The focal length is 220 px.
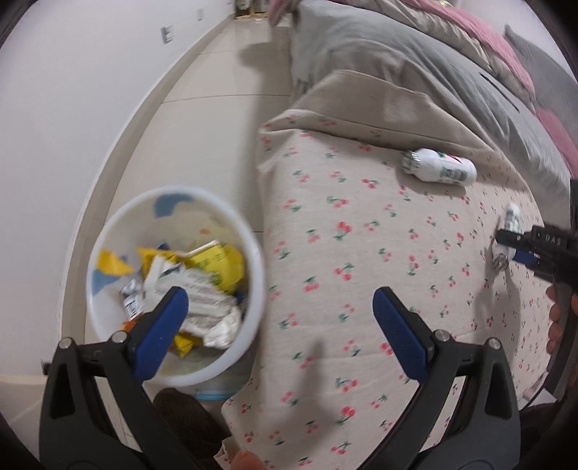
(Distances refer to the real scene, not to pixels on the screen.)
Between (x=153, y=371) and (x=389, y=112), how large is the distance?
0.263m

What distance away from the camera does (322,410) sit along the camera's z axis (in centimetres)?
12.2

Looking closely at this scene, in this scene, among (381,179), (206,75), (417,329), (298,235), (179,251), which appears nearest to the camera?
(417,329)

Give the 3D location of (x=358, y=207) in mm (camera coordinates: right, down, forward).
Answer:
(72, -19, 195)

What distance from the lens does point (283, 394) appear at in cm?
12.8

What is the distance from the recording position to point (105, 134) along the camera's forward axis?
1.543 ft

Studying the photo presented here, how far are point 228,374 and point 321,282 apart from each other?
0.824 ft

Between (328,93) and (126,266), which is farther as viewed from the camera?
(328,93)

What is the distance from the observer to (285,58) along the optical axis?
3.080 feet

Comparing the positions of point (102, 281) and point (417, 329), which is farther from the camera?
point (102, 281)

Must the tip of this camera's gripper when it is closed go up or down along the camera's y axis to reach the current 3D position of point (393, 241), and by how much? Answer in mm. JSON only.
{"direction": "up", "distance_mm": 23}

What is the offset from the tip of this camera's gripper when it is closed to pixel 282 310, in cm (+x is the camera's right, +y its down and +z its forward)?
(0.2, 2.5, 2.4)

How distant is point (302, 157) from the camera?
0.210m

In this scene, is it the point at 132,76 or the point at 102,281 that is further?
the point at 132,76

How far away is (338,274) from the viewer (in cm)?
16.9

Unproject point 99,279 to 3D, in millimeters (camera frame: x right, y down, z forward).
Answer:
(-189, 53, 171)

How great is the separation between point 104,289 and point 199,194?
0.490 ft

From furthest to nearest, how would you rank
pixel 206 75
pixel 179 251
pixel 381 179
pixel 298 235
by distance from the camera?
1. pixel 206 75
2. pixel 179 251
3. pixel 381 179
4. pixel 298 235

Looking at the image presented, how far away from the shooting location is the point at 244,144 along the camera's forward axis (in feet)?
2.092

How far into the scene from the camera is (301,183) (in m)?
0.198

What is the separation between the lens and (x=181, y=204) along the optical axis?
0.697ft

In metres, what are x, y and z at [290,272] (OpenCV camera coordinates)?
(0.008, 0.033, 0.166)

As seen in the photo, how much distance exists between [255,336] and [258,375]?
34mm

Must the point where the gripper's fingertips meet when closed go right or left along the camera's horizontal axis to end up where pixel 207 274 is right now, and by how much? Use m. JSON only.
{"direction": "left", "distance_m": 0.067}

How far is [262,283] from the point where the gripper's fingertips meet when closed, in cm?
3.9

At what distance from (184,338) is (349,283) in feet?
0.566

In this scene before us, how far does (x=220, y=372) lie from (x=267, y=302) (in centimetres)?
6.8
